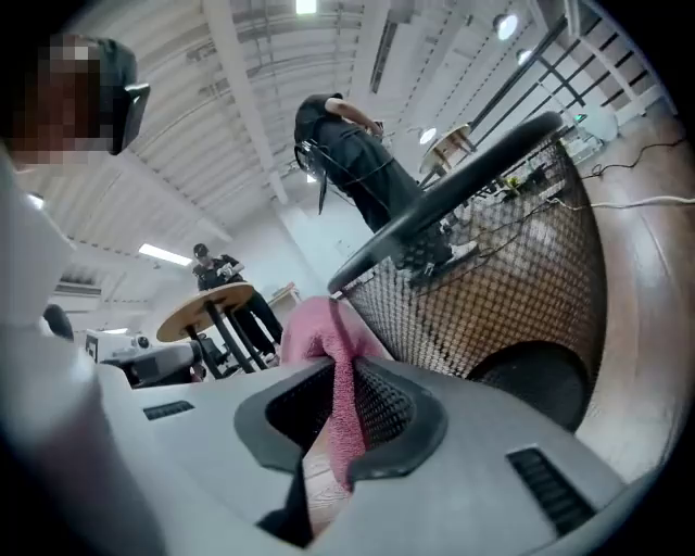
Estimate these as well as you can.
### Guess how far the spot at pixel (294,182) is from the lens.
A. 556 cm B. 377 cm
B.

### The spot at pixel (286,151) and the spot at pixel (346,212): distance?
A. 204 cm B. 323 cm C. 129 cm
A.

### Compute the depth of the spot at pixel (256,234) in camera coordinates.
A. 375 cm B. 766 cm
A.

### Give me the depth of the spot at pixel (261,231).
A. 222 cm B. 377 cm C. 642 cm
B.

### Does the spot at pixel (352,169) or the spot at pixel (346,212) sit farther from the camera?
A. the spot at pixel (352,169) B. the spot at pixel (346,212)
B.

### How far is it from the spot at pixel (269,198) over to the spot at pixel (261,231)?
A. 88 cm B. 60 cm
A.

